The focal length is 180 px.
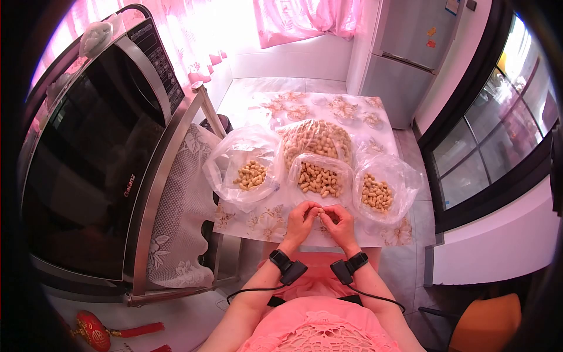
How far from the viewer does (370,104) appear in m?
0.709

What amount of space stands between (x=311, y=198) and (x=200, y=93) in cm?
44.1

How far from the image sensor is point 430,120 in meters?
1.062

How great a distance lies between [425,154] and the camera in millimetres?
1174

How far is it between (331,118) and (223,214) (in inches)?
20.59

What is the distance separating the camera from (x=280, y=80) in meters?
1.658

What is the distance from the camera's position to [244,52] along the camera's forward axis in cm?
132.1

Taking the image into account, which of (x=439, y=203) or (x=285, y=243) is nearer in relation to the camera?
(x=285, y=243)

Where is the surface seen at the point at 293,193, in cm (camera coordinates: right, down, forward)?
(0.6, 5.9, 50.9)

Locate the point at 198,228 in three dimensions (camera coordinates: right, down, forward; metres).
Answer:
(-0.287, 0.171, 0.480)

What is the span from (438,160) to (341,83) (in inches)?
50.05

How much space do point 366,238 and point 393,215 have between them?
110 mm

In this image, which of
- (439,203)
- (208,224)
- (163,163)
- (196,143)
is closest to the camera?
(163,163)

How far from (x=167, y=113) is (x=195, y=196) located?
23.7cm

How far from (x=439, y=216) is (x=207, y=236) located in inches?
58.06

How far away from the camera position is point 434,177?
1049 millimetres

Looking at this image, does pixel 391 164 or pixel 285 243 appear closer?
pixel 285 243

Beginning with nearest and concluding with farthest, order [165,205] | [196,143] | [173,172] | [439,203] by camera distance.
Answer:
1. [165,205]
2. [173,172]
3. [196,143]
4. [439,203]

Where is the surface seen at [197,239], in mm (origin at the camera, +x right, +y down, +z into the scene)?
(-274, 195, 447)

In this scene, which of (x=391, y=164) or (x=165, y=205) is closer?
(x=165, y=205)

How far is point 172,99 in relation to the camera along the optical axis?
323 millimetres

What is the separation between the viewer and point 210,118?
508 millimetres

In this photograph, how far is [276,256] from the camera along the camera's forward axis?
0.396 metres
